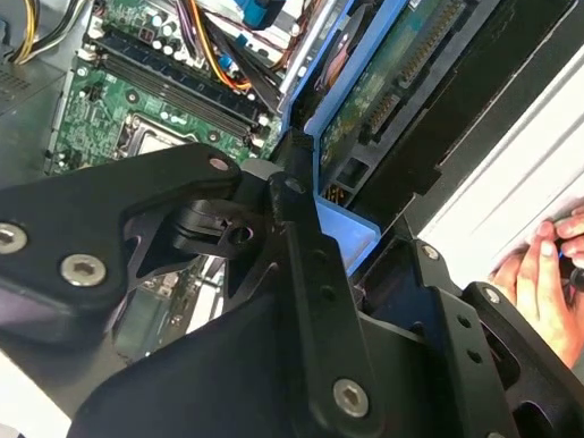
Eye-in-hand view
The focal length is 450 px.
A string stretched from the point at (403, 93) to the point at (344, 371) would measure 0.080 m.
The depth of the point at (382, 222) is 0.137 m.
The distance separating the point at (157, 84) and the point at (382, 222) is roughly 0.295 m.
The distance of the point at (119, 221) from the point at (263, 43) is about 0.265 m.
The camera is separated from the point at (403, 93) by 0.120 m.
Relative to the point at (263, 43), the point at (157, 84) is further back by 0.056 m.
